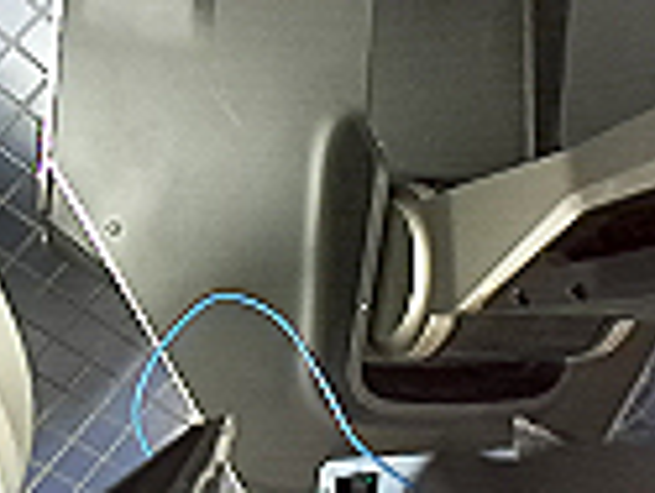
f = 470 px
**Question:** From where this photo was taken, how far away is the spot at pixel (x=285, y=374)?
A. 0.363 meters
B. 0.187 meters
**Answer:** A

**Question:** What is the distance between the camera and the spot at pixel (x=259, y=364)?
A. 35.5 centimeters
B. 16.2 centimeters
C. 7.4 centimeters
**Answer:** A

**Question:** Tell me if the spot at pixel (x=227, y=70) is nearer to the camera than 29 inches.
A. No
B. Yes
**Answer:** B

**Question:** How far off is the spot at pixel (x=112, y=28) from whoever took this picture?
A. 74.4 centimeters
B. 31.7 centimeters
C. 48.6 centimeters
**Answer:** B

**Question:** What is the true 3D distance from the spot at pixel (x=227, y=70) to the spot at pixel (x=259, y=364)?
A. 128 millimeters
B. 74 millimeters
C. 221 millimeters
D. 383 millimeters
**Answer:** C

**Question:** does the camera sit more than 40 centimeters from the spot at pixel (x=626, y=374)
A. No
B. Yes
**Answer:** B

